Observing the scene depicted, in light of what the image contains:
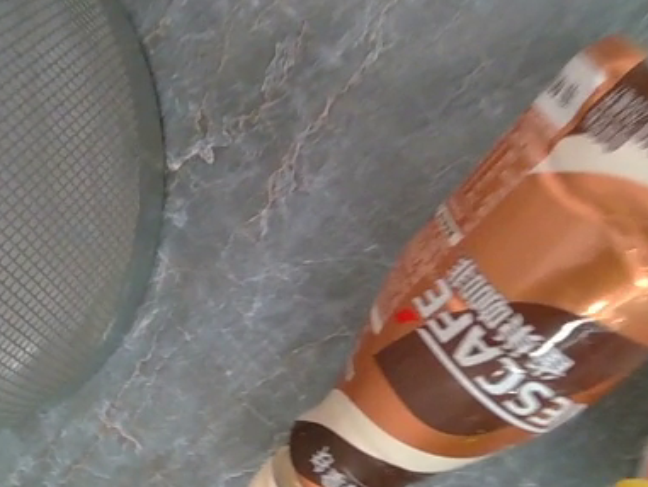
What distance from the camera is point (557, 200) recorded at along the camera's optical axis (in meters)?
0.14

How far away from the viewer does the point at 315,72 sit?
0.713 feet

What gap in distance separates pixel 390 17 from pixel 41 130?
0.11 metres

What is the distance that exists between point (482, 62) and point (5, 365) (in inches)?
6.56

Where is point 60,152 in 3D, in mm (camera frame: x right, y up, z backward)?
(-74, 26, -185)

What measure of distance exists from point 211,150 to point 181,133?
1.4cm

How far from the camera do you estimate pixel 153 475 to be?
0.798 feet

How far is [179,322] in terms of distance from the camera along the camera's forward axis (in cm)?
23.7

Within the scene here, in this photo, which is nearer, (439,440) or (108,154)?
(439,440)

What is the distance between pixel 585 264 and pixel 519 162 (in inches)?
1.03

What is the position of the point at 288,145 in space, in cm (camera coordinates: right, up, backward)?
(-1.2, 3.2, -22.1)

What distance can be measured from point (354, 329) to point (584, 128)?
0.10m

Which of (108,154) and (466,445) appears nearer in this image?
(466,445)

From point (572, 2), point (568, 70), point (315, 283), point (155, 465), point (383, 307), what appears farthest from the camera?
point (155, 465)

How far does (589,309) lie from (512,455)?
0.267ft

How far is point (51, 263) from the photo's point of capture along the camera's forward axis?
0.19m

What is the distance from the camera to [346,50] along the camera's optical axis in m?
0.21

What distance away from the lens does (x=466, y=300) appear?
149 millimetres

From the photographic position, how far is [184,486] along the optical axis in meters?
0.24

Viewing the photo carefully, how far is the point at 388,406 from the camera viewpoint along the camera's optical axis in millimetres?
164

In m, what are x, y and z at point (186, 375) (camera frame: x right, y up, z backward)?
(-0.050, -0.047, -0.237)

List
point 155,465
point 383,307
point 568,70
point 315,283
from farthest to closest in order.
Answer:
point 155,465 → point 315,283 → point 383,307 → point 568,70

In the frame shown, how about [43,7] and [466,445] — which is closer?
[466,445]
